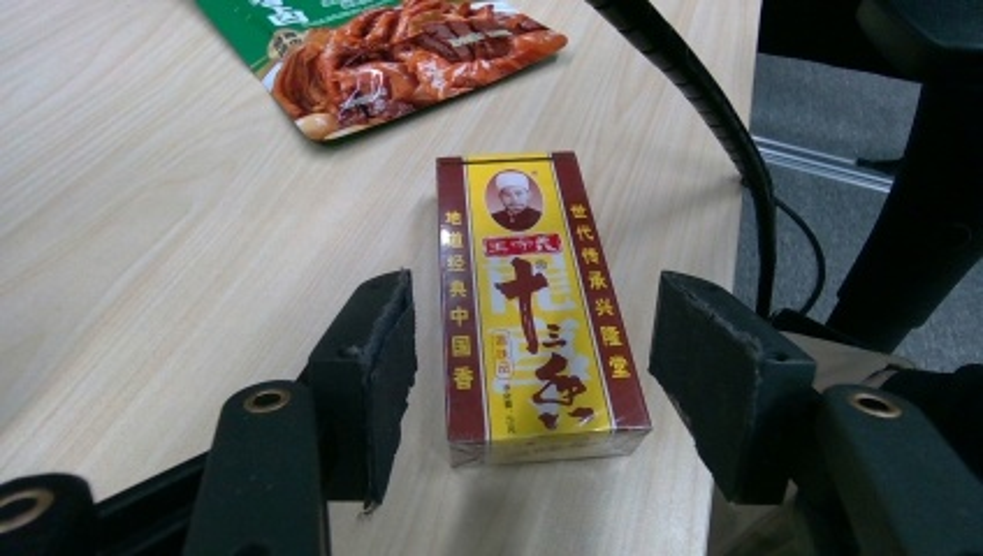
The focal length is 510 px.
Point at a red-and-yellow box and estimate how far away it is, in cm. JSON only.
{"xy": [534, 309], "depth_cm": 16.4}
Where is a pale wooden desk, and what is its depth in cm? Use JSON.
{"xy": [149, 221], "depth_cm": 21.5}
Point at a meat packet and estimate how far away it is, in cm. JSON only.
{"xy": [397, 52], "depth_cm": 27.5}
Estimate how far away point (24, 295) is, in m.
0.192
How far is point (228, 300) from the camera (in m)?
0.193
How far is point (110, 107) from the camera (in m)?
0.259
